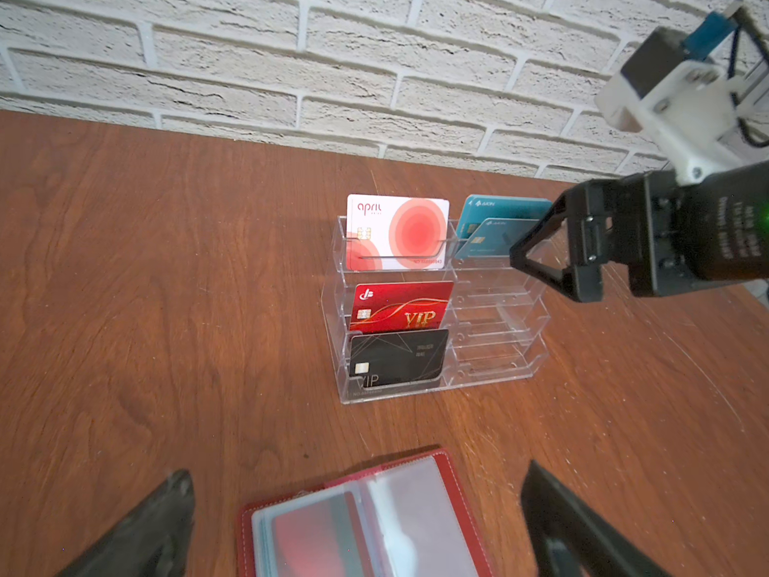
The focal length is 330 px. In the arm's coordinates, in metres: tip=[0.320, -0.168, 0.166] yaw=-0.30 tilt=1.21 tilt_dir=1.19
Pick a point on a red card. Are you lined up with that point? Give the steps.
Red card: pixel (314, 535)
Going straight down, the gripper lands at: (302, 550)
Offset right in the picture ≈ 0.006 m
Offset up in the picture ≈ 0.007 m
Picture right, in the arm's axes = (cos(yaw), sin(yaw)) = (cos(-0.30), sin(-0.30)) = (0.955, -0.296)
Picture up, in the arm's axes = (-sin(yaw), cos(yaw)) = (0.296, 0.955)
Move = offset right · picture right + offset up · picture up = 0.006 · (0.955, -0.296) + 0.007 · (0.296, 0.955) = (0.008, 0.005) m
Target = tip + move = (0.320, -0.168) + (0.008, 0.005) = (0.328, -0.163) m
Length of the move = √(0.008² + 0.005²) = 0.009 m
Lined up (within 0.02 m)? 0.009 < 0.02, so yes
